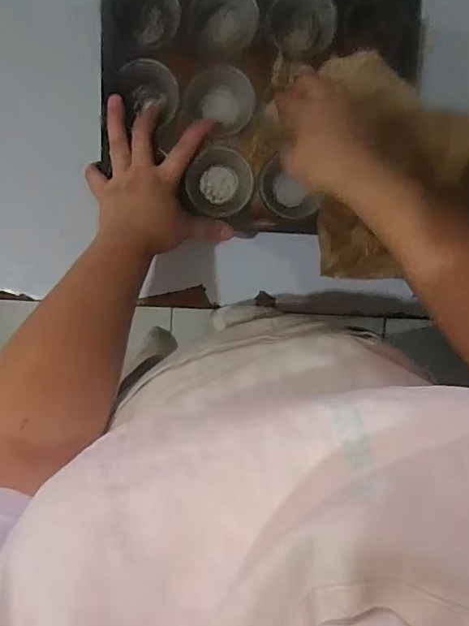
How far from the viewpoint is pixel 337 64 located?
513 millimetres

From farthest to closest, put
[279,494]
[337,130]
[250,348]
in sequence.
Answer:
[337,130]
[250,348]
[279,494]

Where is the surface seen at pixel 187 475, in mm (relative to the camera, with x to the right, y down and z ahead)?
(-19, 66, 201)

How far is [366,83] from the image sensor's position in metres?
0.514

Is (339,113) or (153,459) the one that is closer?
(153,459)

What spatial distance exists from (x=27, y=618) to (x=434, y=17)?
80.4 cm

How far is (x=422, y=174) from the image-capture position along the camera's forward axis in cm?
47.7

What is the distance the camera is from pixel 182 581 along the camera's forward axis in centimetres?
17.5

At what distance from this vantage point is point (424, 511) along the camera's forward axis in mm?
162

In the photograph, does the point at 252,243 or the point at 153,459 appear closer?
the point at 153,459

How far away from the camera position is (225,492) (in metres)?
0.198

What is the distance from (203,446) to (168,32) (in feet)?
1.605

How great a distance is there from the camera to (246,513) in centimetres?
19.4

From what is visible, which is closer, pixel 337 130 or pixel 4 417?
pixel 4 417

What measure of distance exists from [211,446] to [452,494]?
0.313 feet

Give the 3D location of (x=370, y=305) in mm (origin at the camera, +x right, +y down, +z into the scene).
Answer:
(161, -8, 590)

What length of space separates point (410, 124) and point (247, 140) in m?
0.169

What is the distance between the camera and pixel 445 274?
375mm

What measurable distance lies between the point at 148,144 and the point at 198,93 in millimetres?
85

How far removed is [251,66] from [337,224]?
0.642ft

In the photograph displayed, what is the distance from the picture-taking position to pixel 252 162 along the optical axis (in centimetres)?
54.3

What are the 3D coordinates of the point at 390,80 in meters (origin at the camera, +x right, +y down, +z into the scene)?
(0.158, -0.235, 0.508)

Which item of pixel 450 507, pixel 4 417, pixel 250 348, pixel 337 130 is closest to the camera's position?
pixel 450 507
